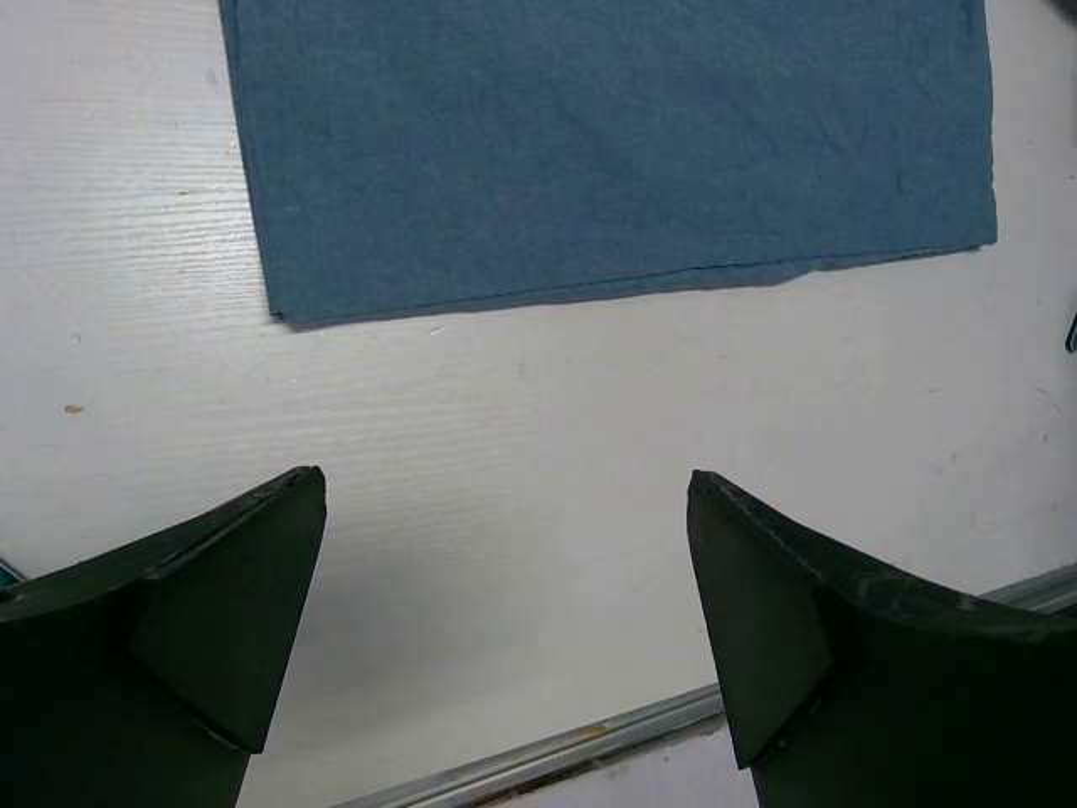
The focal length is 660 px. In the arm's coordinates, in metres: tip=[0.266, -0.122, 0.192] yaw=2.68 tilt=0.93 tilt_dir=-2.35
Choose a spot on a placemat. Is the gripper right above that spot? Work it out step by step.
Placemat: at (606, 135)
Where the gripper would land: (369, 439)
Error right in the picture ≈ 0.120 m
Error up in the picture ≈ 0.157 m
Picture right, in the arm's axes = (cos(yaw), sin(yaw)) = (cos(2.68), sin(2.68)) = (-0.895, 0.445)
Picture up, in the arm's axes = (-sin(yaw), cos(yaw)) = (-0.445, -0.895)
Move = error right × picture right + error up × picture up = 0.120 × (-0.895, 0.445) + 0.157 × (-0.445, -0.895) = (-0.177, -0.087) m
Target = tip + move = (0.266, -0.122) + (-0.177, -0.087) = (0.089, -0.209) m
Length of the move = √((-0.177)² + (-0.087)²) = 0.197 m
Lined up (within 0.02 m)? 0.197 ≥ 0.02, so no
